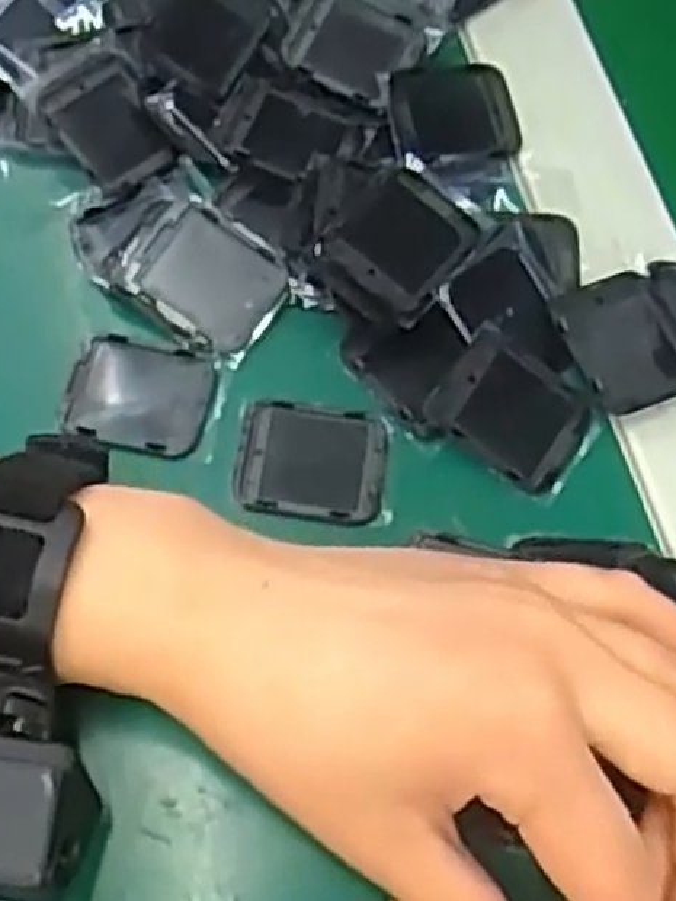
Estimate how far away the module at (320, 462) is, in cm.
30.7
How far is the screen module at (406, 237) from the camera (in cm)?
31.3
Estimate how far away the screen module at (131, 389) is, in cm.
31.4
